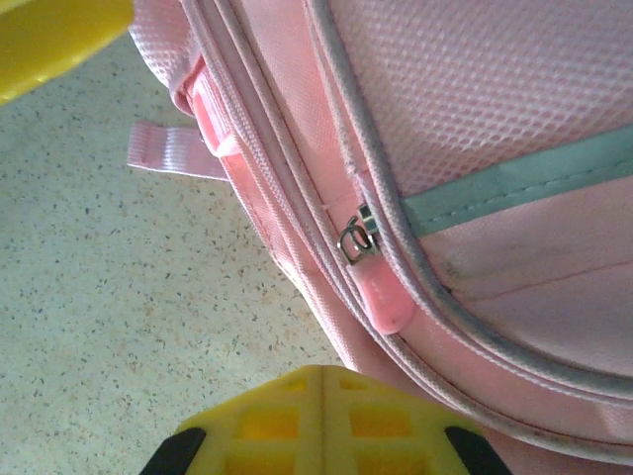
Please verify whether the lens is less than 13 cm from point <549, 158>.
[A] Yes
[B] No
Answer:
[A]
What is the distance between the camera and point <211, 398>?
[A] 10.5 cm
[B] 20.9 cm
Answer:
[B]
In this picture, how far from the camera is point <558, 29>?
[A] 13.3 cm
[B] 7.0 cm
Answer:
[B]
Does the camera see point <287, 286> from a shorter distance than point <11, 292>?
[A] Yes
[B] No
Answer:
[A]
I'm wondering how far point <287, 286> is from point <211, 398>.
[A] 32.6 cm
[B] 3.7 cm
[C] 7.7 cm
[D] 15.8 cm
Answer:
[C]
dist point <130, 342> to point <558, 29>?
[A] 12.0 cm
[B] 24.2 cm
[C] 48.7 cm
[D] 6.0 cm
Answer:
[B]
